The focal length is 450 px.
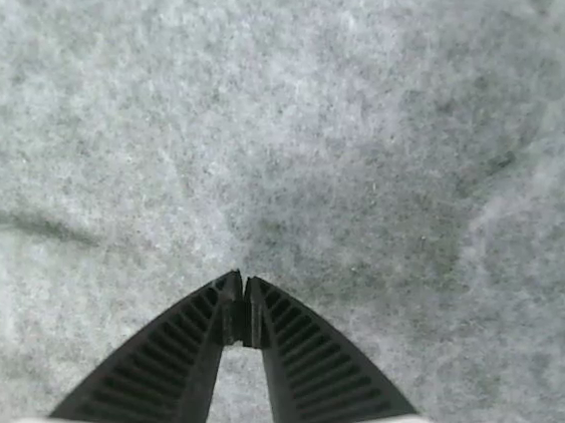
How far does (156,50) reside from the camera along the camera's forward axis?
12.1 centimetres

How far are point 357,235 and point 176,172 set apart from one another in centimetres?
5.3

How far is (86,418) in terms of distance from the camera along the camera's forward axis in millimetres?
75

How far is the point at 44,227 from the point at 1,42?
5.0cm

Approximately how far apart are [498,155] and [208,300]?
0.087 meters

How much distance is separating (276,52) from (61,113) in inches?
2.36

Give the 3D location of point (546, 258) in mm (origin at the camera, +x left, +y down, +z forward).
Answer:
(-74, 13, 128)

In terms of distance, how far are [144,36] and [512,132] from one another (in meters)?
0.102

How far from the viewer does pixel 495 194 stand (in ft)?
0.413

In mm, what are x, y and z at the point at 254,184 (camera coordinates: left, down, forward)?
(8, -7, 125)

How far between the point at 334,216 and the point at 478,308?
0.161ft

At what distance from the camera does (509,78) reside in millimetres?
122

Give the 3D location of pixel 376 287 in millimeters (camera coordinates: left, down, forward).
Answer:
(-27, 22, 129)

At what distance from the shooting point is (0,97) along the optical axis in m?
0.121

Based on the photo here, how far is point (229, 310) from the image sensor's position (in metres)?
0.111

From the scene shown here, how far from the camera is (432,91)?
0.123 metres

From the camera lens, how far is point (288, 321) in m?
0.108

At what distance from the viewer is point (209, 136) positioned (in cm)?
12.4
